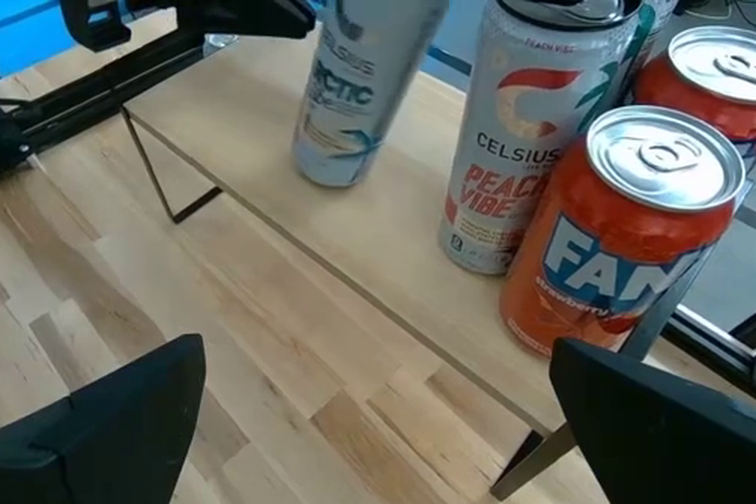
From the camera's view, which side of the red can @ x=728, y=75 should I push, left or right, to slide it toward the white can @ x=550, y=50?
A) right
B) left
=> A
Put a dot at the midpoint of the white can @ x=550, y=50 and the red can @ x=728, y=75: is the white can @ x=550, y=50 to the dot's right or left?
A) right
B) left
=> B
